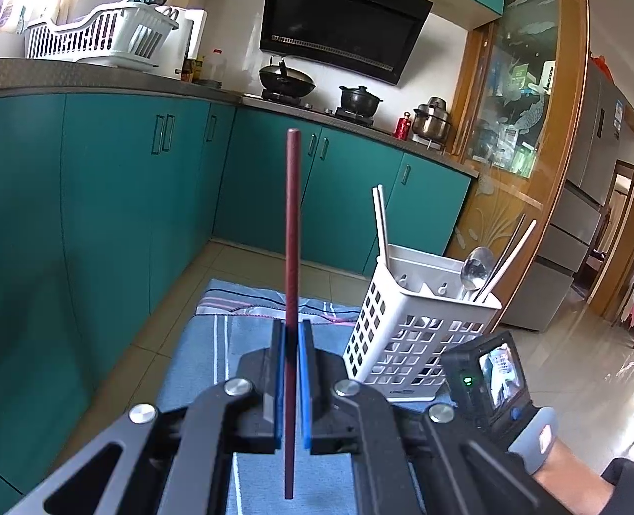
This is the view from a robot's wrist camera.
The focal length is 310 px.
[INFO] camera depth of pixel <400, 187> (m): 1.45
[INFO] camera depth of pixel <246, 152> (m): 1.37
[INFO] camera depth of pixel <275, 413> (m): 0.07
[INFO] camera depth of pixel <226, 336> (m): 0.35
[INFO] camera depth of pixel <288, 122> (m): 1.31
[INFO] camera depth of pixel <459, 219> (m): 1.55
